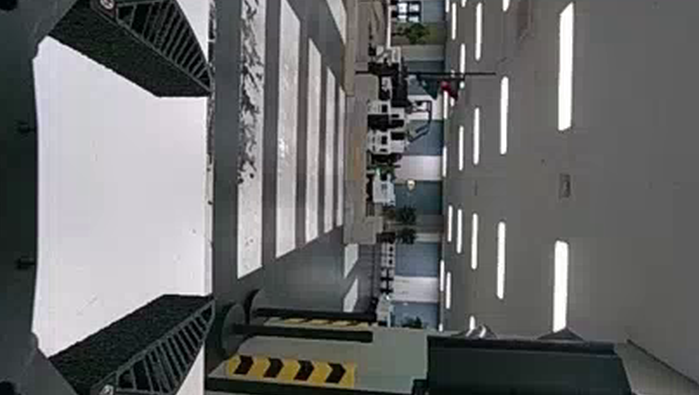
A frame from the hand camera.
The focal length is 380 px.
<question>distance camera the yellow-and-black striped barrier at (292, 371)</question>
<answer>Around 2.2 metres.</answer>
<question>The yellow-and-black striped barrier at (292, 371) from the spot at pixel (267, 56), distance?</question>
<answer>Estimated: 2.2 metres.</answer>
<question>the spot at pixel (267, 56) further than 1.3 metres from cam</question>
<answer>yes</answer>
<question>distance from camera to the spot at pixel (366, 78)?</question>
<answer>Roughly 6.6 metres.</answer>
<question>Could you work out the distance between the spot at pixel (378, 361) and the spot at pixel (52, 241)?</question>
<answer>Looks like 2.3 metres.</answer>
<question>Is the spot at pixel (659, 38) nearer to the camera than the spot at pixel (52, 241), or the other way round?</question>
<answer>The spot at pixel (52, 241), I think.</answer>
